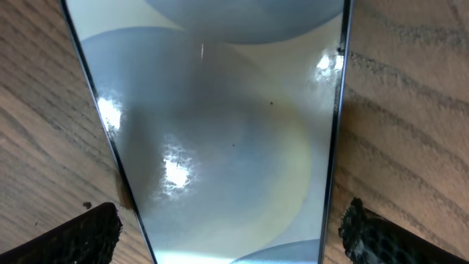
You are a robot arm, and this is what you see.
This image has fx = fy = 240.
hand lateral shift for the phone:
5 millimetres left
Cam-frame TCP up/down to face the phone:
up
